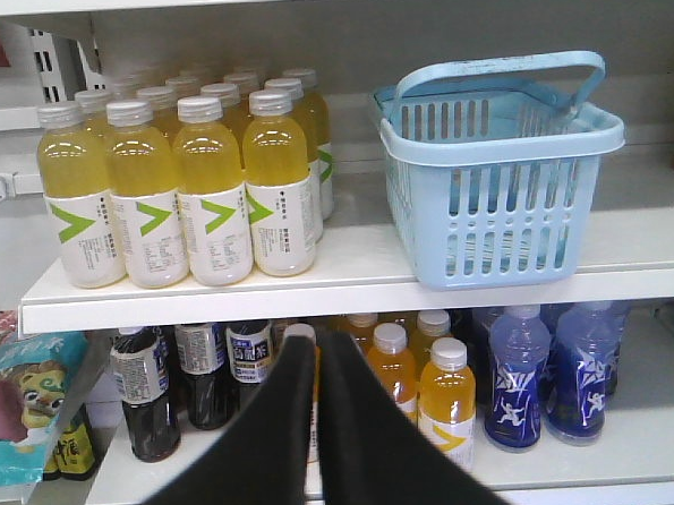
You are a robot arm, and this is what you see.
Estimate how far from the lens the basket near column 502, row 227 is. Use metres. 0.502 metres
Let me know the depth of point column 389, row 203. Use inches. 26.8 inches
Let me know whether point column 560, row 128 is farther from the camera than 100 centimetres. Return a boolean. false
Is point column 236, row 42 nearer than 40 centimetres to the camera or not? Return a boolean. false
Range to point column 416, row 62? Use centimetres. 80.6 centimetres
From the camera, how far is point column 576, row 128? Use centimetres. 53.8 centimetres
